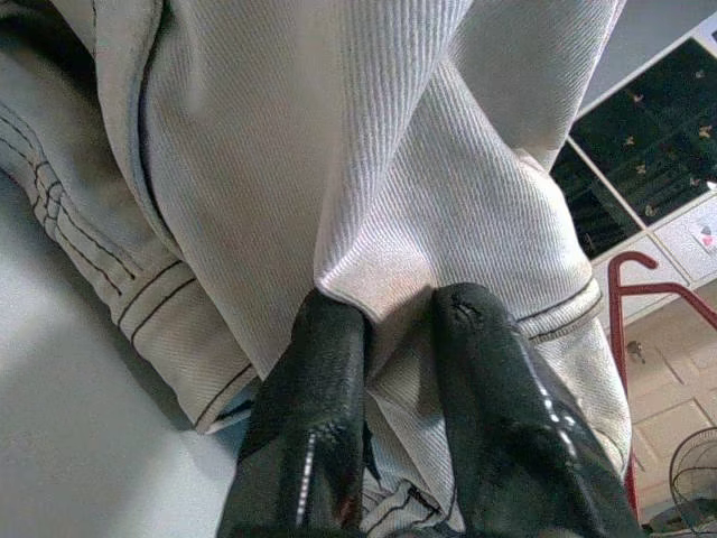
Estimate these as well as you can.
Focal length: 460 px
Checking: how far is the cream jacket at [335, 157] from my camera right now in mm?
77

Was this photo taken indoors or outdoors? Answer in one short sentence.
It was taken indoors, in a room.

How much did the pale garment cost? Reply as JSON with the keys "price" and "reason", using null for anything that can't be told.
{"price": null, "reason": "The photo doesn't show what the garment cost."}

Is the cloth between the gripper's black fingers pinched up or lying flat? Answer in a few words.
Pinched up

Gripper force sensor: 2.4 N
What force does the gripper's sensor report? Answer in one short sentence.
The gripper's force sensor reports 2.4 N.

